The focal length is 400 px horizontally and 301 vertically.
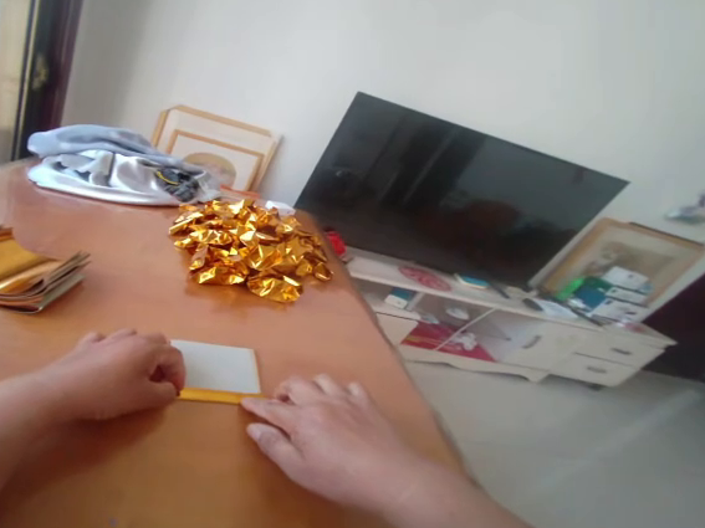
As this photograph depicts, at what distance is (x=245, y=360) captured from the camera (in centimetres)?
45.1

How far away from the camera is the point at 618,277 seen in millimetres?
2426

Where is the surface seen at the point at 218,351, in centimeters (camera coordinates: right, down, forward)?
(-15.7, 13.6, 44.2)

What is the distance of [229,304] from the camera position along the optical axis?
59.3cm

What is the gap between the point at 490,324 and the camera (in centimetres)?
210.4

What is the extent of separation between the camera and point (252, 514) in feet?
0.966

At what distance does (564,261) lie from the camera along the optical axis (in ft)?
7.891

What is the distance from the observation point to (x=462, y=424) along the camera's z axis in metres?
1.993

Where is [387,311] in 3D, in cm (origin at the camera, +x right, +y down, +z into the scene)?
(12.0, 25.7, 170.8)

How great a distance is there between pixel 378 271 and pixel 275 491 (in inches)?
57.51

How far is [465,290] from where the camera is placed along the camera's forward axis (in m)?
1.947

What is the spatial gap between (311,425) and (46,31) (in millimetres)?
1504

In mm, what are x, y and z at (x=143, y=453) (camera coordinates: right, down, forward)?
(-174, 210, 308)

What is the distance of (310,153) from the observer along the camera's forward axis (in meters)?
2.421
